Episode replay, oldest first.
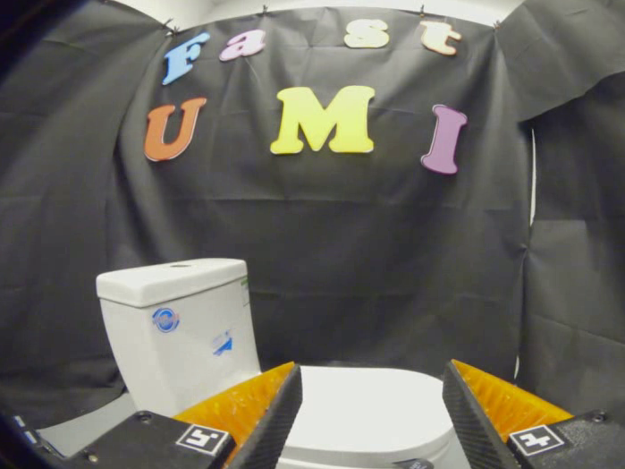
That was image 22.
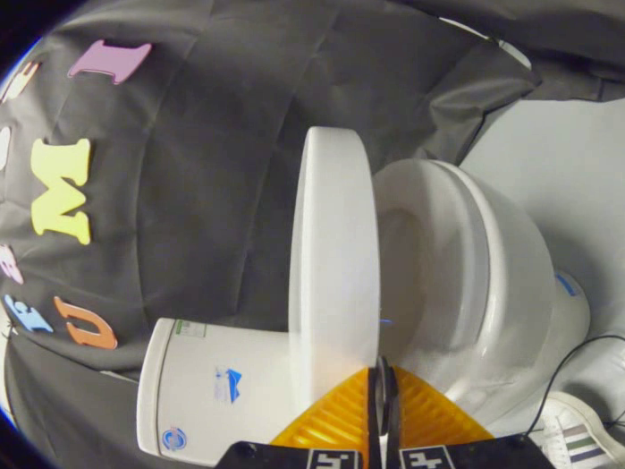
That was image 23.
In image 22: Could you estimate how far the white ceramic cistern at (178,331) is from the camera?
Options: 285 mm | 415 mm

415 mm

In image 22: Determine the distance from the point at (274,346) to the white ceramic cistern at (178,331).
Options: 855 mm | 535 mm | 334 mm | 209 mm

855 mm

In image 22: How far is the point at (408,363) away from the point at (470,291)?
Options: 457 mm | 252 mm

457 mm

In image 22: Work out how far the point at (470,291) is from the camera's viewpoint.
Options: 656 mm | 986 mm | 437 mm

986 mm

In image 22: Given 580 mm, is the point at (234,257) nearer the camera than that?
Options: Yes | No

No

